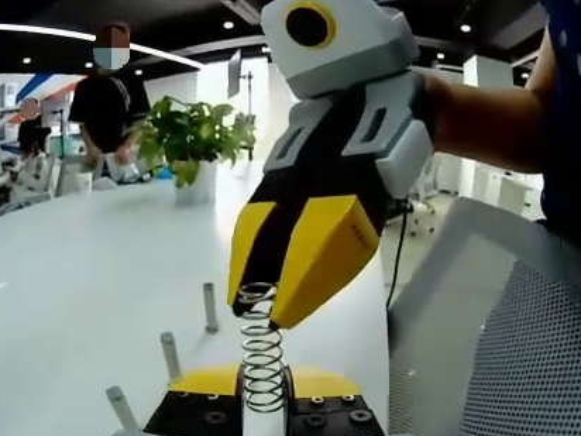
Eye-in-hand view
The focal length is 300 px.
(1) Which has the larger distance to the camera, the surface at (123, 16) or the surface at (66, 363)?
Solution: the surface at (123, 16)
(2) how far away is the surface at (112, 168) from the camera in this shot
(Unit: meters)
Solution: It's roughly 1.21 meters from the lens.
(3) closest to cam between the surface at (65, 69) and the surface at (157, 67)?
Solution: Looks like the surface at (65, 69).
